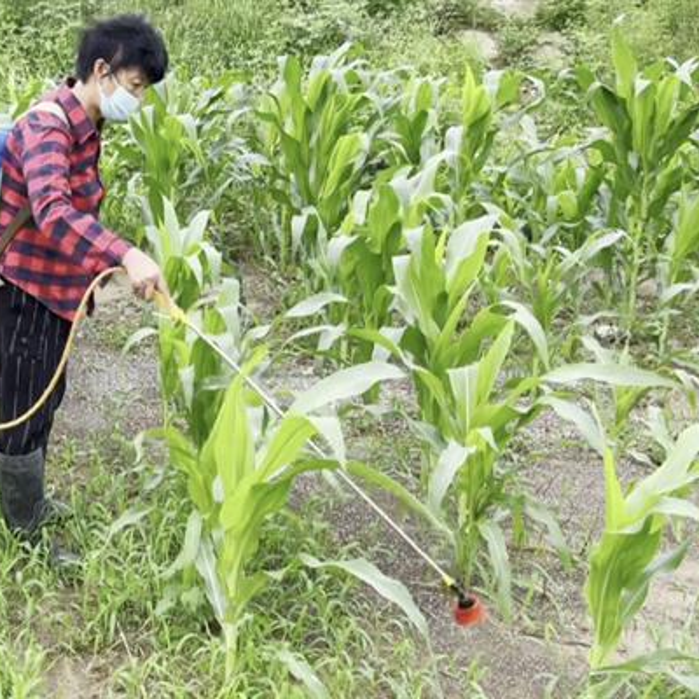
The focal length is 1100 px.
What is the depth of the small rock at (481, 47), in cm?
940.6
